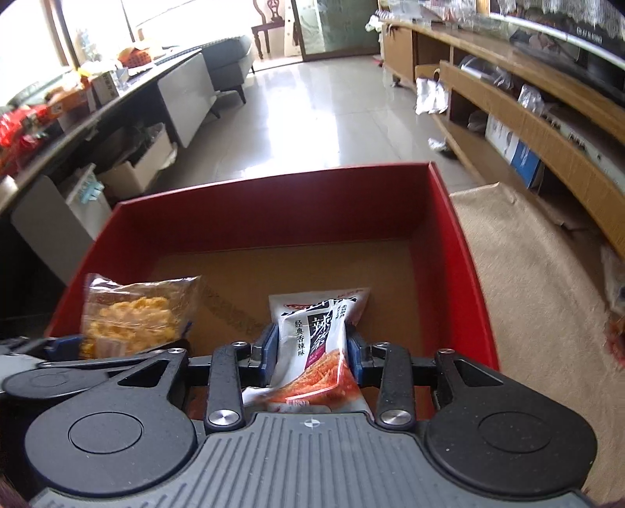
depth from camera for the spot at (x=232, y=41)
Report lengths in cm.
about 112.2 cm
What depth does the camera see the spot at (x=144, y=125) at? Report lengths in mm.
about 738 mm
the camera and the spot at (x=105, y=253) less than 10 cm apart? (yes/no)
no
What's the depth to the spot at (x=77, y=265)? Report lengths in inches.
about 15.2 in
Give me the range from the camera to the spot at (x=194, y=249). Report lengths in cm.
about 26.0 cm
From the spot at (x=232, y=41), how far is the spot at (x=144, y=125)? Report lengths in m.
about 0.794 m
